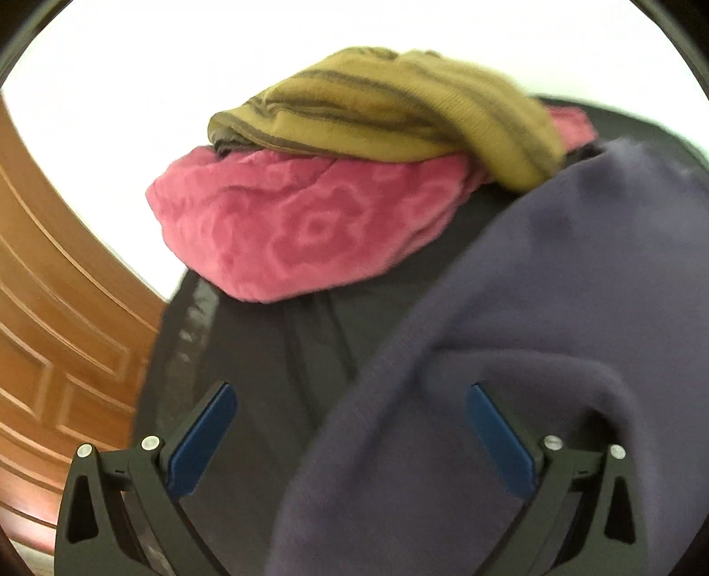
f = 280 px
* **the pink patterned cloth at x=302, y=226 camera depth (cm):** 21.8
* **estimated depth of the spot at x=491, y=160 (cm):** 20.0
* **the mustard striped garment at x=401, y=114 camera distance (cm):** 20.0
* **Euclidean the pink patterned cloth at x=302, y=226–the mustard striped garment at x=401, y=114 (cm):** 13.0
